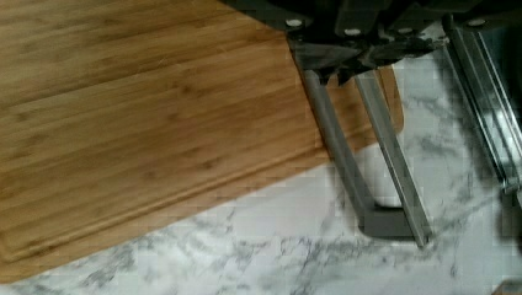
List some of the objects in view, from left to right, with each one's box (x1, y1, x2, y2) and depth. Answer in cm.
wooden cutting board: [0, 0, 374, 283]; 33.7 cm
shiny metal tray: [444, 30, 522, 204]; 41.6 cm

